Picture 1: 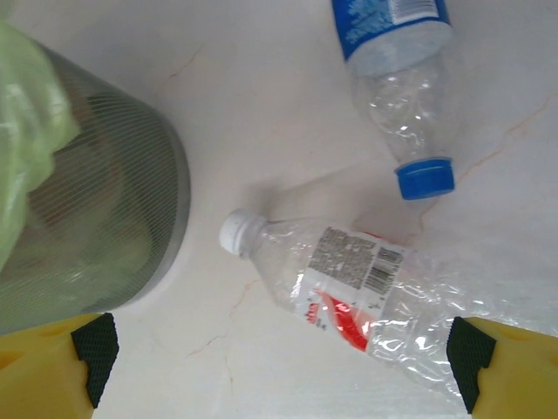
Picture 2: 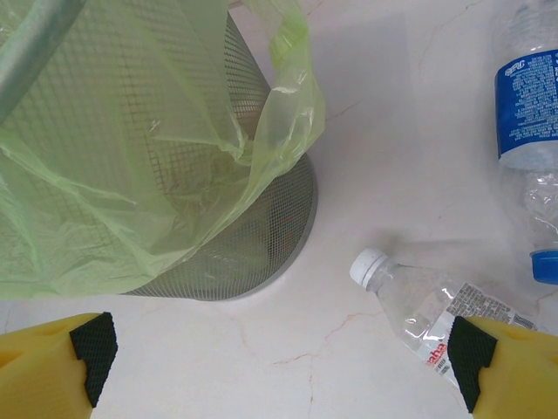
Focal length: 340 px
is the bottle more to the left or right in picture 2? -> right
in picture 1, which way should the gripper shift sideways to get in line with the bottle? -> right
